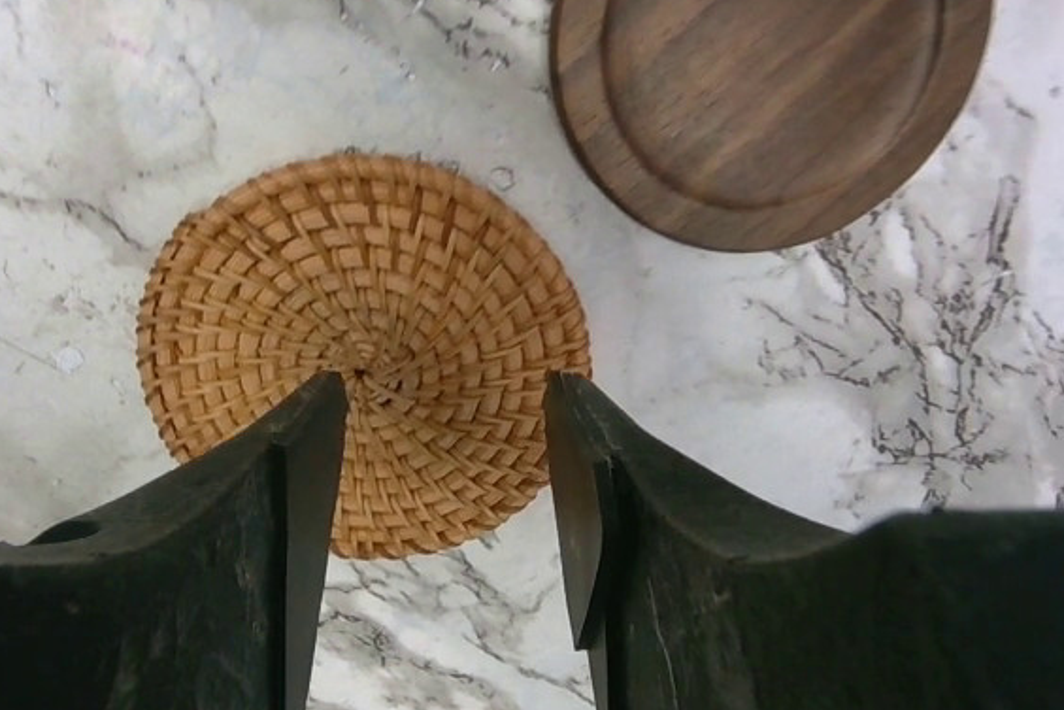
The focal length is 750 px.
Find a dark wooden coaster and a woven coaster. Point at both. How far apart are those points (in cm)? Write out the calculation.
Dark wooden coaster: at (772, 34), depth ≈ 14.9 cm
Woven coaster: at (363, 308), depth ≈ 17.0 cm
Offset in the image plane ≈ 10.2 cm
Depth offset = 17.0 − 14.9 = 2.1 cm
Total distance = √(offset in the image plane² + depth offset²) = √(10.2² + 2.1²) = 10.4 cm
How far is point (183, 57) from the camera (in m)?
0.15
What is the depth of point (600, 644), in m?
0.09
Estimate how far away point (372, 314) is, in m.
0.17
